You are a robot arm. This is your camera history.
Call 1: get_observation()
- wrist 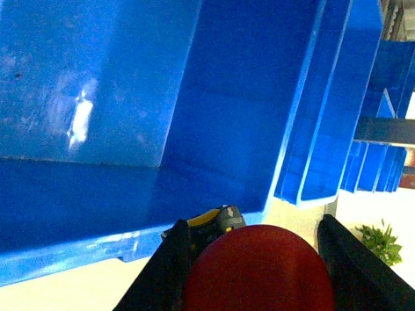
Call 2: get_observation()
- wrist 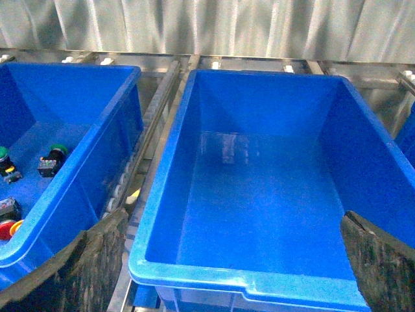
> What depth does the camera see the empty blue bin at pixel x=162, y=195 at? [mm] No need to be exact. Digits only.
334
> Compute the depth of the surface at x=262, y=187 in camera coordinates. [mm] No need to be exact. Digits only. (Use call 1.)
420
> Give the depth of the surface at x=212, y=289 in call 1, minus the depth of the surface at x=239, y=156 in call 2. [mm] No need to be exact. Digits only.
-566
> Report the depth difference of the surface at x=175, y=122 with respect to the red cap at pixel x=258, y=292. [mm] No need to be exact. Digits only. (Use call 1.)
407
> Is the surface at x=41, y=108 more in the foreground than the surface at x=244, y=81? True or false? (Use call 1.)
true
